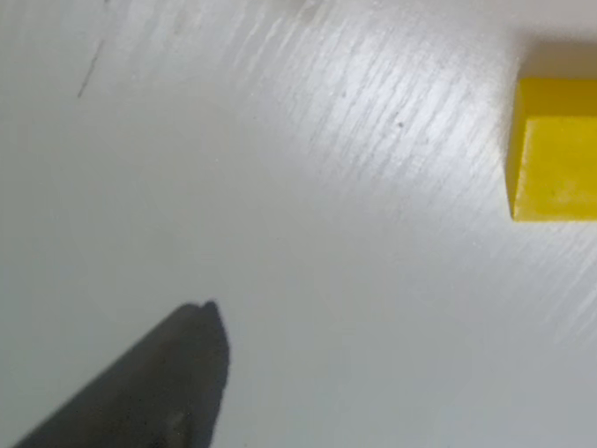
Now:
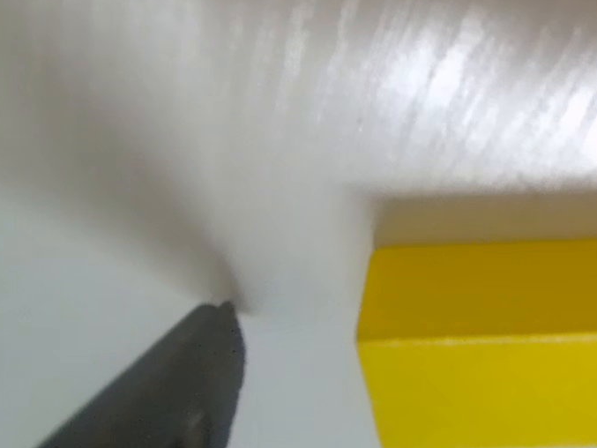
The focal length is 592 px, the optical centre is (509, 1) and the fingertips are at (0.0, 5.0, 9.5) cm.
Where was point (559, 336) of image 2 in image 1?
out of view
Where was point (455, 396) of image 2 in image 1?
[576, 168]
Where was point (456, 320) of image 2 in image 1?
[586, 109]
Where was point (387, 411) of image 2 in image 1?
[532, 178]
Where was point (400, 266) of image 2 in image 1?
[541, 88]
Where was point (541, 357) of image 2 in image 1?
out of view
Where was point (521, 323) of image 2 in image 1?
out of view
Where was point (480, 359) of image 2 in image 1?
[594, 136]
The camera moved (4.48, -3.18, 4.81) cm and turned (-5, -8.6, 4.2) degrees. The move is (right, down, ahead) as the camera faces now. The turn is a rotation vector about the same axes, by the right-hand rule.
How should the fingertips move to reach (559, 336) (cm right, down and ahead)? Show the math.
Match in image 1: out of view, so can't triangulate
Depth: about 8.0 cm
Right of the camera: about 0.7 cm
Down from the camera: about 4.2 cm
Offset = (right, down, depth) - fingertips = (0.7, 4.2, 8.0) - (0.0, 5.0, 9.5) = (0.7, -0.8, -1.5) cm
Is that point where the fingertips would close? maybe
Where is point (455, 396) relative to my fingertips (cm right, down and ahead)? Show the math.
Match in image 1: (576, 168)
Lens distortion: small
Without the rotation = (576, 168) rotated by (5, 8.6, -4.2) degrees = (676, 109)
Shift in y = 109 - 396 = -287 px
Pixels from centre = 109 - 1 = 108 px
Depth = (focal length * move down - pixels from centre * move ahead) / shift = (592 * (-3.18) - 108 * 4.81) / (-287) = (-1882.56 - 519.48) / (-287) = -2402.04 / (-287) = 8.4 cm
Right of the camera: about -0.8 cm
Down from the camera: about 5.2 cm
Offset = (right, down, depth) - fingertips = (-0.8, 5.2, 8.4) - (0.0, 5.0, 9.5) = (-0.8, 0.2, -1.1) cm
Is that point where the fingertips would close? yes
